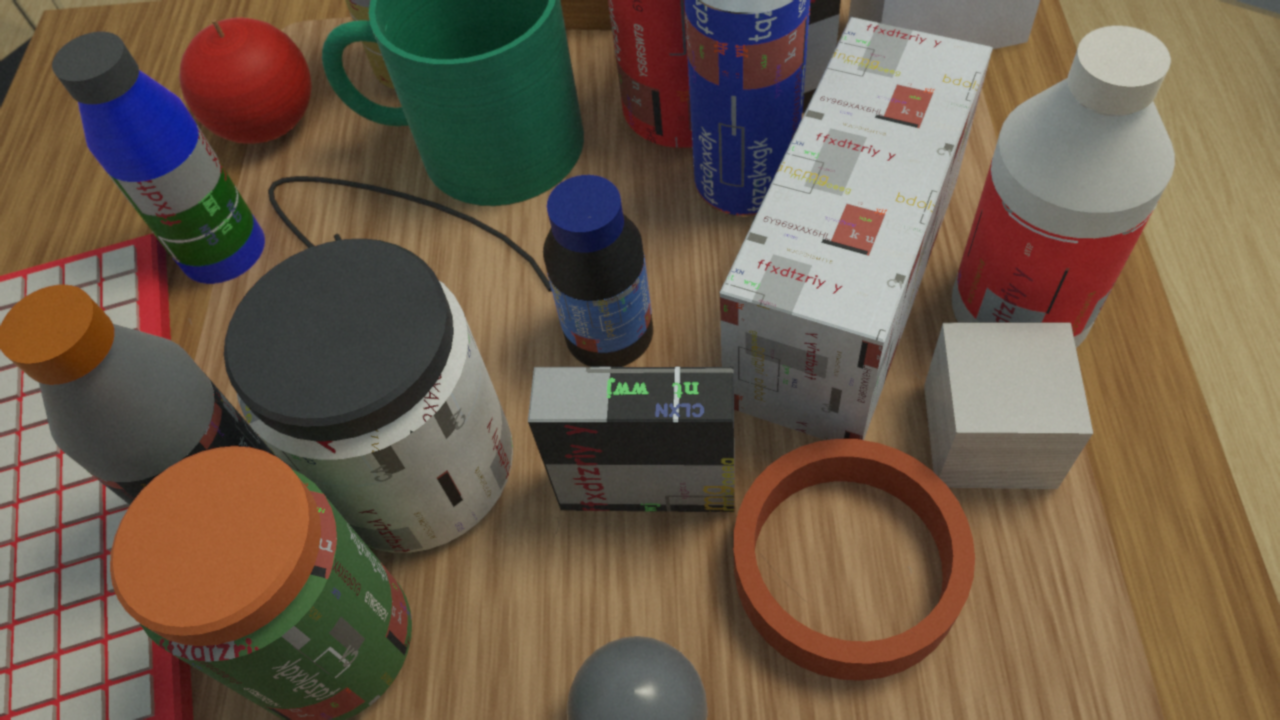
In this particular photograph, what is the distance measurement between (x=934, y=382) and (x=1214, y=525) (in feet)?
0.41

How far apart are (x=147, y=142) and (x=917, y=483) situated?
359mm

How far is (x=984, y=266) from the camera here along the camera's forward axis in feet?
1.40

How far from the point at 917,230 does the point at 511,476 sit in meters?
0.20

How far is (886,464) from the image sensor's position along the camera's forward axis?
1.347 ft

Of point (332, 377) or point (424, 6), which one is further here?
point (424, 6)

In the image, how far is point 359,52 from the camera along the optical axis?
23.87 inches

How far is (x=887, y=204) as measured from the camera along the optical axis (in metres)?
0.40

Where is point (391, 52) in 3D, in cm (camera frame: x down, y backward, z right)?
(-14.0, -46.0, -11.3)

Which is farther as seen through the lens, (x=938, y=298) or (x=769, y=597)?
(x=938, y=298)

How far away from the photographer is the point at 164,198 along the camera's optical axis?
466mm

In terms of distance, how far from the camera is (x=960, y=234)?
0.50 m

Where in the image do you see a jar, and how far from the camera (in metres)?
[372, 391], 0.342 metres

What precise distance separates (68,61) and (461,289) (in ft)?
0.63

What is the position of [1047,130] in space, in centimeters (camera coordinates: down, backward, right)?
(-8.4, -37.0, 14.9)

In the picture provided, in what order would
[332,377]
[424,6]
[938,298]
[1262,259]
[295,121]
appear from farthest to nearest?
1. [1262,259]
2. [295,121]
3. [424,6]
4. [938,298]
5. [332,377]

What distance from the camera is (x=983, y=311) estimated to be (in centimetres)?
44.5

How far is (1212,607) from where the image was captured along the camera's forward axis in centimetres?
39.4
